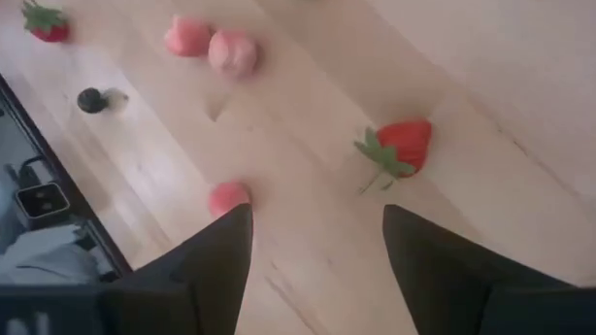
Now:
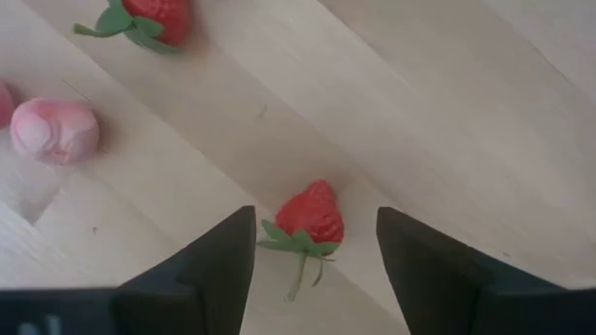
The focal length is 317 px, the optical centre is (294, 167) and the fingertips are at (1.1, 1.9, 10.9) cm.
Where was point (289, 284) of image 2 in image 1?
[363, 182]
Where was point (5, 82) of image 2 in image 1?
[207, 24]
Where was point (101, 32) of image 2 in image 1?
out of view
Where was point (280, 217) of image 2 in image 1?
[379, 133]
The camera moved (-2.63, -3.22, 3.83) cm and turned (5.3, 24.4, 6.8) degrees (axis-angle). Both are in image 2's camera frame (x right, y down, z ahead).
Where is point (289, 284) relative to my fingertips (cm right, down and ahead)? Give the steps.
In image 1: (363, 182)
Lens distortion: small
With the camera's turn undone = (363, 182) rotated by (-5.3, -24.4, -6.8) degrees = (229, 212)
Parallax in y = 212 - 284 = -72 px
Pixels from centre = 212 - 167 = 45 px
Depth = (focal length * move down - pixels from centre * move ahead) / parallax = (317 * (-3.22) - 45 * 3.83) / (-72) = (-1020.74 - 172.35) / (-72) = -1193.09 / (-72) = 16.6 cm
Right of the camera = (x - centre x) * depth / focal length = (289 - 294) * 16.6 / 317 = -0.3 cm
Down from the camera = (y - centre y) * depth / focal length = (284 - 167) * 16.6 / 317 = 6.1 cm
Offset = (right, down, depth) - fingertips = (-0.3, 6.1, 16.6) - (1.1, 1.9, 10.9) = (-1.4, 4.2, 5.7) cm
Is that point where the fingertips would close? no
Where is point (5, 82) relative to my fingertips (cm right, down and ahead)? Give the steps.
In image 1: (207, 24)
Lens distortion: small
With the camera's turn undone = (207, 24) rotated by (-5.3, -24.4, -6.8) degrees = (18, 49)
Parallax in y = 49 - 82 = -33 px
Pixels from centre = 49 - 167 = -118 px
Depth = (focal length * move down - pixels from centre * move ahead) / parallax = (317 * (-3.22) - (-118) * 3.83) / (-33) = (-1020.74 - (-451.94)) / (-33) = -568.8 / (-33) = 17.2 cm
Right of the camera ≈ -15.9 cm
Down from the camera ≈ -4.7 cm
Offset = (right, down, depth) - fingertips = (-15.9, -4.7, 17.2) - (1.1, 1.9, 10.9) = (-17.0, -6.6, 6.3) cm
Is that point where the fingertips would close? no
